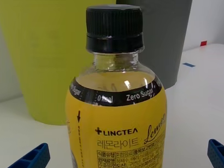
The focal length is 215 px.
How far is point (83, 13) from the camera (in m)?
0.29
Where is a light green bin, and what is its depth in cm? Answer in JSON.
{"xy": [51, 47], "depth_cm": 30.3}
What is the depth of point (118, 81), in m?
0.11
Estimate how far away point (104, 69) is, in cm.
11.2
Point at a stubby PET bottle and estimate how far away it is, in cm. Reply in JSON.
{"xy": [117, 151], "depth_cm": 11.2}
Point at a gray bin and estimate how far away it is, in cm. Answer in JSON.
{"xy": [160, 28], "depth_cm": 42.5}
